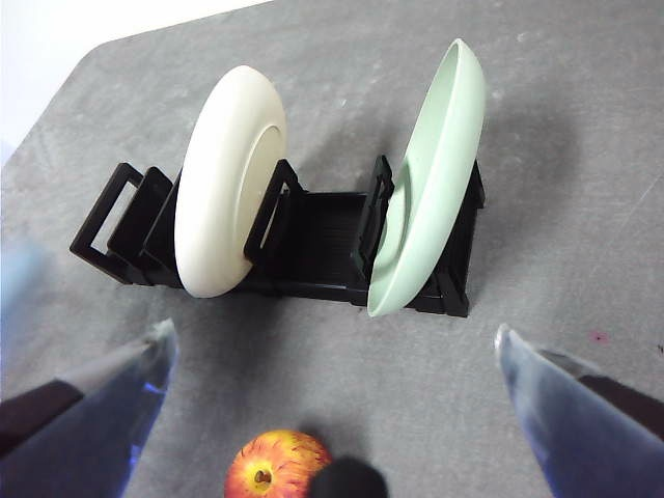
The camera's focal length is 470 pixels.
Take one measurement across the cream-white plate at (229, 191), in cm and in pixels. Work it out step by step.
Real span ≈ 18.3 cm
Opposite edges: (193, 296), (259, 72)
Span in the image = √((259 - 193)² + (296 - 72)²) = 234 px
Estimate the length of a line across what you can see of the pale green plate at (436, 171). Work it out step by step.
Real span ≈ 16.1 cm
Opposite edges: (388, 312), (474, 54)
Span in the image = √((474 - 388)² + (312 - 54)²) = 272 px
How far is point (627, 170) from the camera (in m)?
0.38
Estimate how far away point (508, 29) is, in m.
0.52
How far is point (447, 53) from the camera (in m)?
0.31
